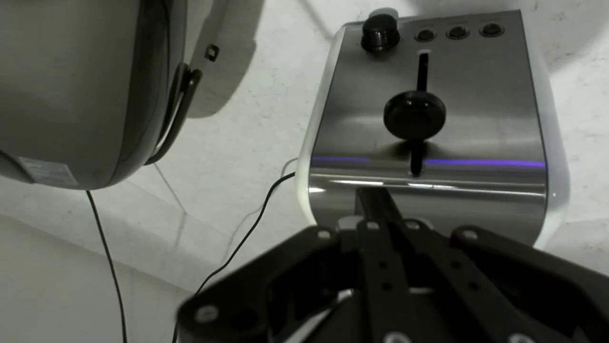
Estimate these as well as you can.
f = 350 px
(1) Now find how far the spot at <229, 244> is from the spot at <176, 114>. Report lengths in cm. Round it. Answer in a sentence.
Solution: They're about 64 cm apart.
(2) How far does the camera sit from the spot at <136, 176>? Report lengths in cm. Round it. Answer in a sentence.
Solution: That's 71 cm.
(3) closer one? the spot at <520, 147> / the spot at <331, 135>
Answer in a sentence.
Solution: The spot at <520, 147> is closer to the camera.
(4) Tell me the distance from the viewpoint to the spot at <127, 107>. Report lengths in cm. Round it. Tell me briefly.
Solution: Somewhere near 19 cm.
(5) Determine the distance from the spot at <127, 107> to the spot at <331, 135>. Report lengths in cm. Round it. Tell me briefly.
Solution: Close to 12 cm.
